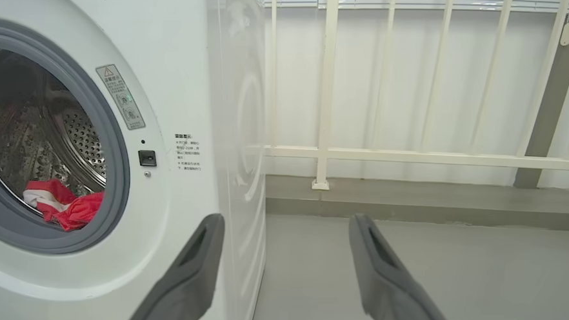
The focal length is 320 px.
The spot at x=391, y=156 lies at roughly 48.7 in from the camera.
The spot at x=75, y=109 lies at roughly 28.9 in from the camera.
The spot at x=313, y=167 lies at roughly 53.3 in from the camera.
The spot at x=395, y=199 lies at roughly 49.7 in from the camera.
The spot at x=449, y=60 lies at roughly 46.8 in from the camera.
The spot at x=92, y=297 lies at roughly 18.7 in from the camera.
